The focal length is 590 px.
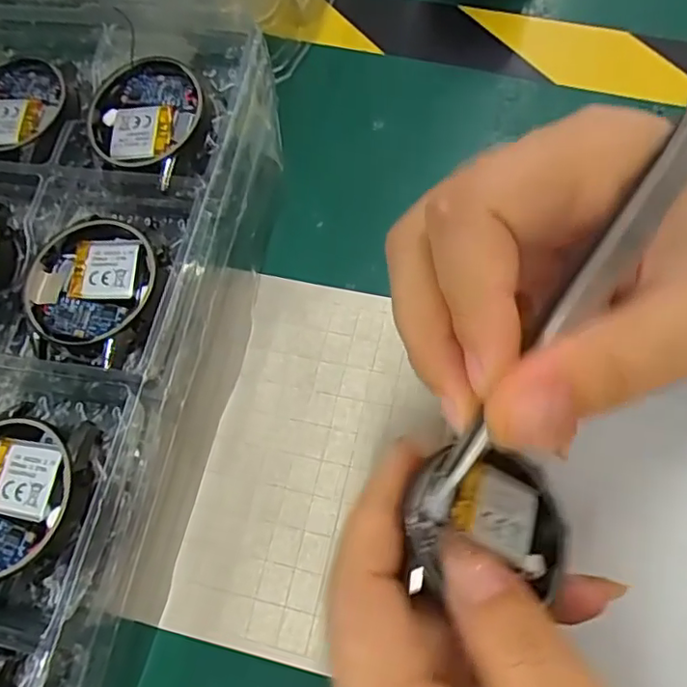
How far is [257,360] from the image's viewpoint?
22.1cm

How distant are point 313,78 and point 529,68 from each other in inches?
3.92

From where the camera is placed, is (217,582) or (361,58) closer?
(217,582)

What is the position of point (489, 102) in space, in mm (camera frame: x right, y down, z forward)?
(65, -107, 263)

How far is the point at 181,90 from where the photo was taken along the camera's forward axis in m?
0.217

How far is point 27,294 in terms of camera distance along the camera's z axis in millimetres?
197

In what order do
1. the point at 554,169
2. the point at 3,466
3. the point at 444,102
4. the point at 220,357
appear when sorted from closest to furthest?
the point at 554,169, the point at 3,466, the point at 220,357, the point at 444,102

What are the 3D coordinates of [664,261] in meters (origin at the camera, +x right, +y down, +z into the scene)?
(0.071, -0.018, 0.130)

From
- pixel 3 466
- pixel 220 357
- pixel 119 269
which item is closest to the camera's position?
pixel 3 466

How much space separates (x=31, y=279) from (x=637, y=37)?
0.279 m

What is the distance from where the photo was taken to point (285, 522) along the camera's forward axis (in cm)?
19.9

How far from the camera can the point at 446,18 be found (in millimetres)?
288

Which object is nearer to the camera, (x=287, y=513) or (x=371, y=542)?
(x=371, y=542)

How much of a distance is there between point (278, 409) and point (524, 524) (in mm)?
96

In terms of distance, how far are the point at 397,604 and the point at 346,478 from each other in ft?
0.253

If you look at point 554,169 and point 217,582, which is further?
point 217,582

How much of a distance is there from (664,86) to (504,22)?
78 mm

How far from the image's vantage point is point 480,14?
0.283 meters

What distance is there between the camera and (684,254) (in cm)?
13.0

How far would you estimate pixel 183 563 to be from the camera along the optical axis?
193 mm

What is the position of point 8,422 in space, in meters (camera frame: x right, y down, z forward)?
(-0.100, 0.023, 0.175)

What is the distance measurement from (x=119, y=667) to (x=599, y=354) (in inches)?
6.80

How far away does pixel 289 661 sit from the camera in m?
0.183
